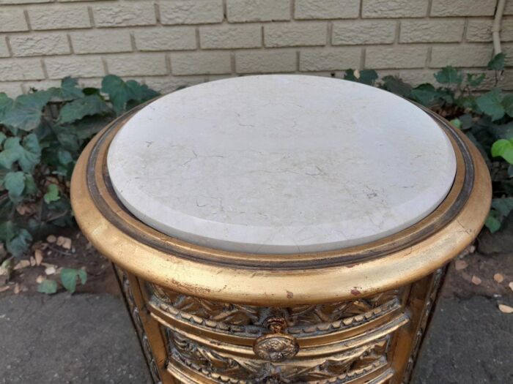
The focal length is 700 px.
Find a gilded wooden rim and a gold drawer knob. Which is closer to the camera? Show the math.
Gilded wooden rim: at (282, 269), depth ≈ 75.6 cm
Gold drawer knob: at (275, 341), depth ≈ 83.2 cm
Depths: 75.6 < 83.2
Closer to the camera: gilded wooden rim
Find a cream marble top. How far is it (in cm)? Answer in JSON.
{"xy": [281, 165], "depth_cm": 87.7}
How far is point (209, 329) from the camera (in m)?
0.861
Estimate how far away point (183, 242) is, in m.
0.792
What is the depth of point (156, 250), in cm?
78.7
